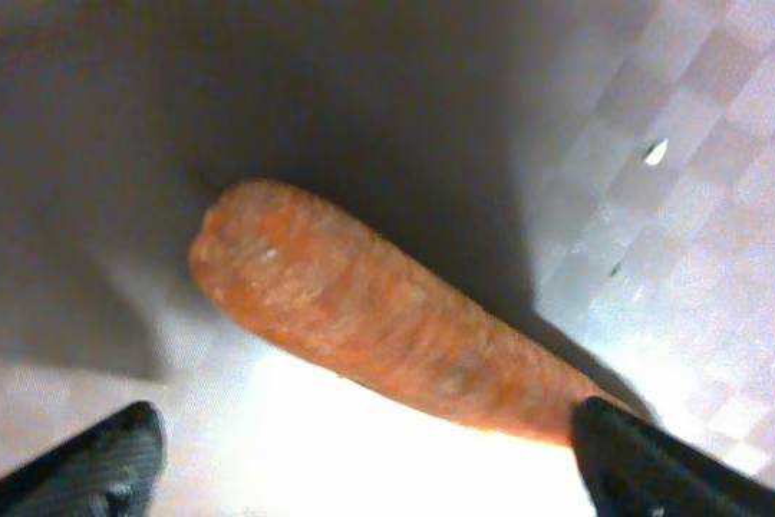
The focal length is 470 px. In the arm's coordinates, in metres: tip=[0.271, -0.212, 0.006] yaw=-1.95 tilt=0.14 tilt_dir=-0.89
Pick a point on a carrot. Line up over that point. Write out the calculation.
Carrot: at (303, 275)
Where the gripper would land: (354, 380)
Offset right in the image ~ -0.009 m
Offset up in the image ~ 0.034 m
Image right, in the arm's axes = (cos(yaw), sin(yaw)) = (cos(-1.95), sin(-1.95)) = (-0.370, -0.929)
Image up, in the arm's axes = (-sin(yaw), cos(yaw)) = (0.929, -0.370)
Move = offset right * image right + offset up * image up = -0.009 * (-0.370, -0.929) + 0.034 * (0.929, -0.370) = (0.035, -0.004) m
New position = tip + move = (0.271, -0.212) + (0.035, -0.004) = (0.306, -0.216) m
Distance to move = sqrt(0.035**2 + (-0.004)**2) = 0.035 m
Lined up before moving (within 0.02 m)? 0.035 >= 0.02, so no
